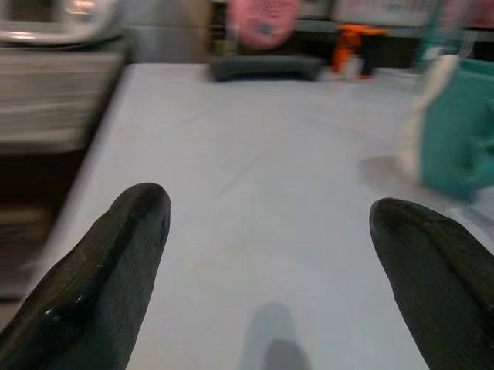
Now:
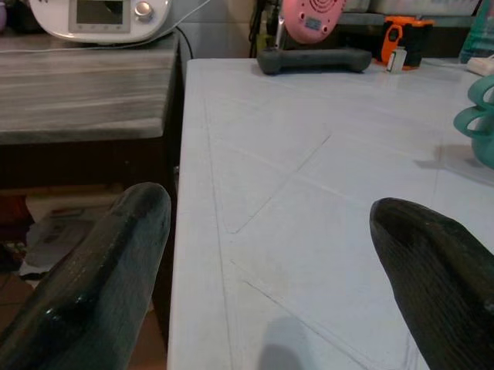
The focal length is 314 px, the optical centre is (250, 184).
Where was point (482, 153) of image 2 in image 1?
[423, 167]
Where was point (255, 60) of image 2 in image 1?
[206, 66]
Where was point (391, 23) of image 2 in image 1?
[344, 31]
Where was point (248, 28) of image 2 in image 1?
[203, 33]
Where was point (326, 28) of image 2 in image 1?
[278, 34]
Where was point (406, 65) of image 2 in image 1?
[358, 74]
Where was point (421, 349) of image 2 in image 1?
on the gripper
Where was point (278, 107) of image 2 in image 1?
[219, 117]
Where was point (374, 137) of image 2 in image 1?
[317, 151]
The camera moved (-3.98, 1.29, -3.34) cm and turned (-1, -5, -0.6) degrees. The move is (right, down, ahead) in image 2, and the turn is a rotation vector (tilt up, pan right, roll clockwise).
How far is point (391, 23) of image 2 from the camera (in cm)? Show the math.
Same point in image 1: (344, 31)
Lens distortion: small
Without the rotation = (344, 31) rotated by (1, 5, 0.6) degrees = (377, 20)
Disparity in x = 377 - 391 = -14 px
Pixels from centre = 377 - 250 = 127 px
Depth = (focal length * move right - pixels from centre * move ahead) / disparity = (314 * (-3.98) - 127 * (-3.34)) / (-14) = (-1249.72 - (-424.18)) / (-14) = -825.54 / (-14) = 59.0 cm
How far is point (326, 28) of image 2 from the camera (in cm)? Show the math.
Same point in image 1: (278, 34)
Lens distortion: small
Without the rotation = (278, 34) rotated by (1, 5, 0.6) degrees = (308, 26)
Disparity in x = 308 - 326 = -18 px
Pixels from centre = 308 - 250 = 58 px
Depth = (focal length * move right - pixels from centre * move ahead) / disparity = (314 * (-3.98) - 58 * (-3.34)) / (-18) = (-1249.72 - (-193.72)) / (-18) = -1056 / (-18) = 58.7 cm
